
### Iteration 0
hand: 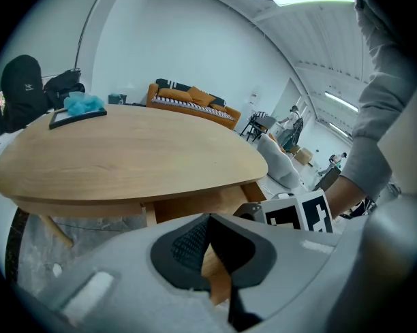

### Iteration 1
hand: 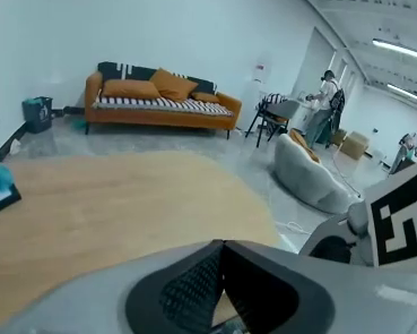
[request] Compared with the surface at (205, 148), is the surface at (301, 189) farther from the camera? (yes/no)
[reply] no
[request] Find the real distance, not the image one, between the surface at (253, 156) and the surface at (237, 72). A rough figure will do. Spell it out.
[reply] fifty-six inches
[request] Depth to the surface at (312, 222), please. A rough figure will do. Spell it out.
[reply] forty-nine inches
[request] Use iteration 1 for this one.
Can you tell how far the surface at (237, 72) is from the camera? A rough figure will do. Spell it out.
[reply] ninety-eight inches
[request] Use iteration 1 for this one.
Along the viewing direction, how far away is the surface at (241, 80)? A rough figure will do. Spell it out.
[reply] one hundred two inches
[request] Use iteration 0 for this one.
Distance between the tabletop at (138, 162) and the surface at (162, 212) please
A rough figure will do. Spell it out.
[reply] five inches
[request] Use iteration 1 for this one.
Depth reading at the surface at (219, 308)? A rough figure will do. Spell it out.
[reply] fourteen inches
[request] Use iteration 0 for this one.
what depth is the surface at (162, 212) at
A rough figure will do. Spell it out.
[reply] nine inches
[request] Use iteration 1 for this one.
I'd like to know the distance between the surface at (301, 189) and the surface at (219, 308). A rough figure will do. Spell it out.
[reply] fifty-three inches
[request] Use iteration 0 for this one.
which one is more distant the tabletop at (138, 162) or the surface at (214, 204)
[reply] the surface at (214, 204)
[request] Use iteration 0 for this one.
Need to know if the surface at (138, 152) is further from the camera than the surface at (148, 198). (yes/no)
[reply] yes
